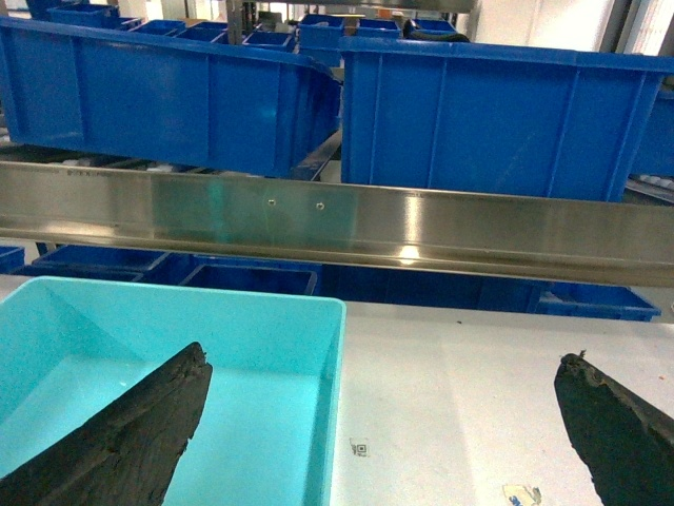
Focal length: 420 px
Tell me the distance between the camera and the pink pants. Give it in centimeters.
The camera can't see the pink pants from here.
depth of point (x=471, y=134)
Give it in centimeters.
Roughly 47.4 centimeters.
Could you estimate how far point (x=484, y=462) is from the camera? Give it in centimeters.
Roughly 38.0 centimeters.
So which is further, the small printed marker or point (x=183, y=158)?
Point (x=183, y=158).
